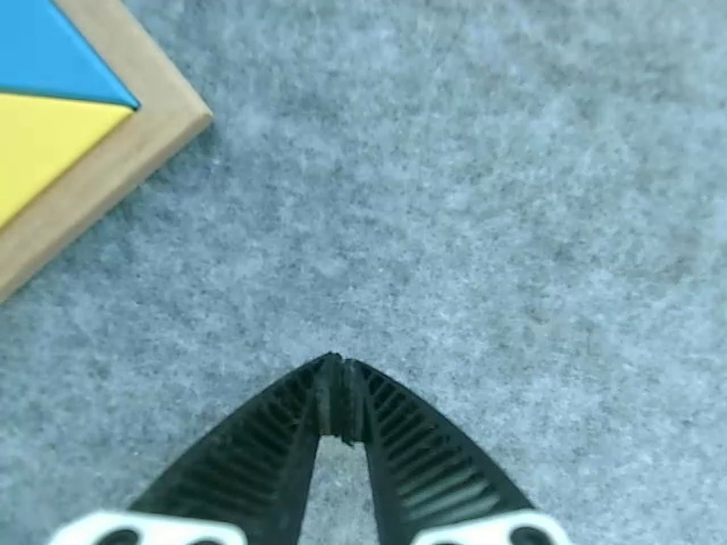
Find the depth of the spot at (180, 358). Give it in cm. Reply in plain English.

The distance between the lens and the spot at (180, 358) is 13.1cm.

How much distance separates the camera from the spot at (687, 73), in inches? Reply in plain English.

Relative to the camera, the spot at (687, 73) sits at a depth of 5.0in.

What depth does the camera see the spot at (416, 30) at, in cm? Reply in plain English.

The spot at (416, 30) appears at a camera distance of 12.1cm.

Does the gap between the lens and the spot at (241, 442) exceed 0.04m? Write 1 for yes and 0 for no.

1

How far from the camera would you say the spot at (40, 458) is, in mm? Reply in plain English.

The distance from the camera to the spot at (40, 458) is 133mm.

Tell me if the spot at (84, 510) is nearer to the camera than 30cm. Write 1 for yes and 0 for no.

1

